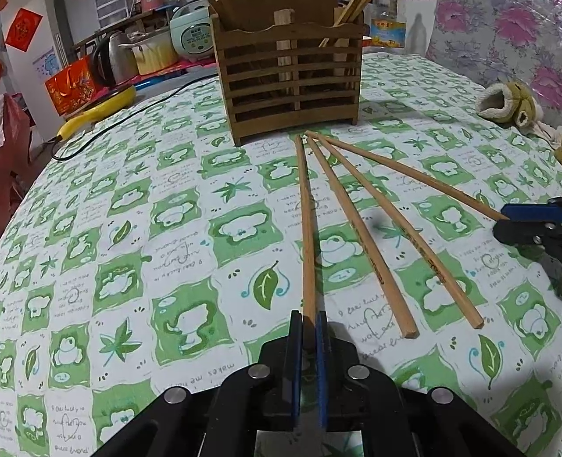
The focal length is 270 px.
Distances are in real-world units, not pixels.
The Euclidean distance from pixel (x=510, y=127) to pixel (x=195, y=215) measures 44.0 cm.
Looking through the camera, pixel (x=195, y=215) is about 19.3 cm away.
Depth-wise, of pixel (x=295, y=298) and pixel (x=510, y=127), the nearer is pixel (x=295, y=298).
